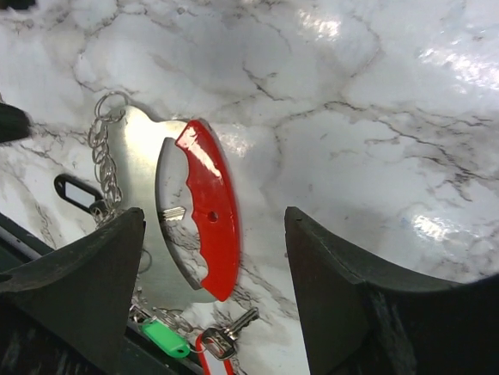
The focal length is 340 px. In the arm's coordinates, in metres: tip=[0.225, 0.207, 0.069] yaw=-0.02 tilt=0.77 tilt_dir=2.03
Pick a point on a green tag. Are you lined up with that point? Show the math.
Green tag: at (171, 342)
Going straight down, the gripper lands at: (255, 185)
Error right in the picture ~ -0.068 m
Error up in the picture ~ -0.131 m
Picture right, in the arm's axes = (cos(yaw), sin(yaw)) = (cos(-0.02), sin(-0.02)) = (1.000, -0.020)
Picture up, in the arm's axes = (-sin(yaw), cos(yaw)) = (0.020, 1.000)
Move = error right * picture right + error up * picture up = -0.068 * (1.000, -0.020) + (-0.131) * (0.020, 1.000) = (-0.071, -0.130) m
New position = tip + move = (0.225, 0.207) + (-0.071, -0.130) = (0.154, 0.077) m
Length of the move = sqrt((-0.071)**2 + (-0.130)**2) = 0.148 m
Lined up (within 0.02 m)? 0.148 >= 0.02, so no
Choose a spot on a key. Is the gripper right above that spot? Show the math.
Key: at (219, 340)
Going straight down, the gripper lands at: (255, 185)
Error right in the picture ~ -0.026 m
Error up in the picture ~ -0.114 m
Picture right, in the arm's axes = (cos(yaw), sin(yaw)) = (cos(-0.02), sin(-0.02)) = (1.000, -0.020)
Picture up, in the arm's axes = (-sin(yaw), cos(yaw)) = (0.020, 1.000)
Move = error right * picture right + error up * picture up = -0.026 * (1.000, -0.020) + (-0.114) * (0.020, 1.000) = (-0.028, -0.113) m
New position = tip + move = (0.225, 0.207) + (-0.028, -0.113) = (0.197, 0.094) m
Length of the move = sqrt((-0.028)**2 + (-0.113)**2) = 0.116 m
Lined up (within 0.02 m)? 0.116 >= 0.02, so no
